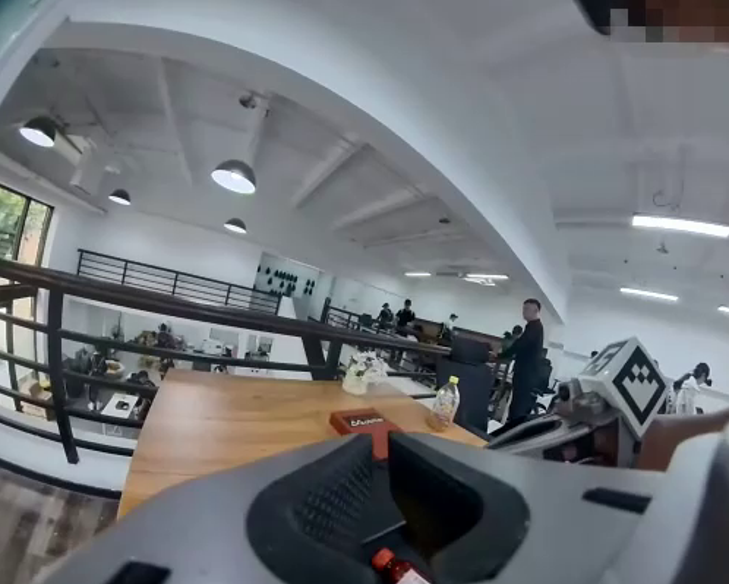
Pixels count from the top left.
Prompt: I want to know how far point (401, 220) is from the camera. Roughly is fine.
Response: 514 centimetres

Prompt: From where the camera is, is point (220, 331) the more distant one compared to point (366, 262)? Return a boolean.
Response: false

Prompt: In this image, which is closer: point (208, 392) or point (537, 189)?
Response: point (208, 392)

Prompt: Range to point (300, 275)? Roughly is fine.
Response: 687 centimetres

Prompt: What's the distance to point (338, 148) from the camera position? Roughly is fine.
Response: 355 centimetres

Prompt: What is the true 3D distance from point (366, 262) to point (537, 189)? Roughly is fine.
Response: 520 centimetres

